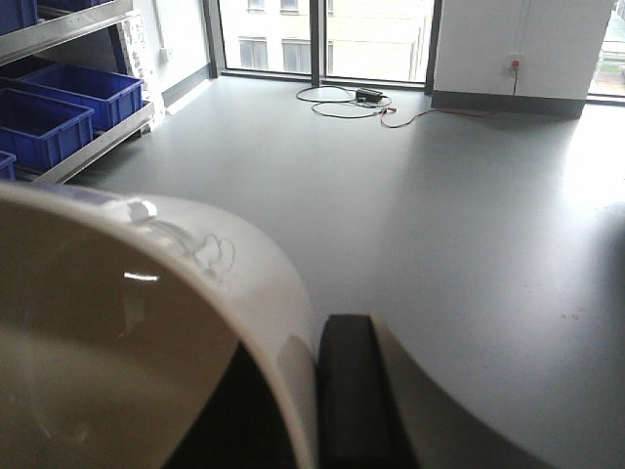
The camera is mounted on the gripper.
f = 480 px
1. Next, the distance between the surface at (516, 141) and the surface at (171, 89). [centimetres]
213.5 cm
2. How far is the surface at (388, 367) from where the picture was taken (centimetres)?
9.2 cm
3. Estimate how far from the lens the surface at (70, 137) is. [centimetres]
207.2 cm
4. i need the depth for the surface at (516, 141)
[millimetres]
2663 mm
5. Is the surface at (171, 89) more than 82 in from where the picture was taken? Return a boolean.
true
